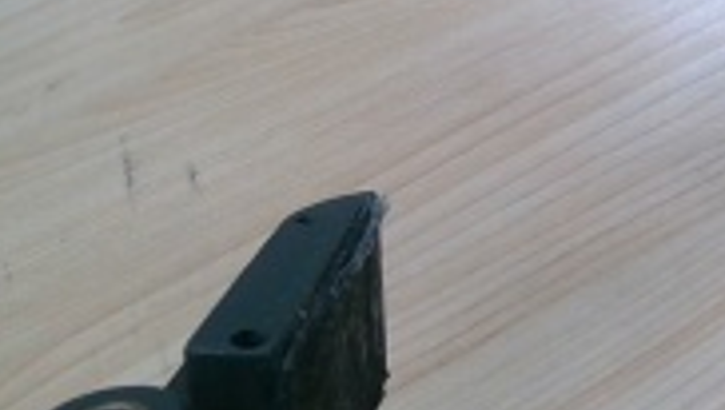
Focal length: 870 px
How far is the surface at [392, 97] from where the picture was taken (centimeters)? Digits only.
29.3
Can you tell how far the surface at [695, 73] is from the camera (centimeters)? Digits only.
25.3
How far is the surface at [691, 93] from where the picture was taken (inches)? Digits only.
9.8
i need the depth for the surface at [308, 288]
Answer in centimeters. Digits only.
8.4
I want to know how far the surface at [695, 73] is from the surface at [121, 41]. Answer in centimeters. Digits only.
23.3
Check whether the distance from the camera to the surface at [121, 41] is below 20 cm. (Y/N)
N
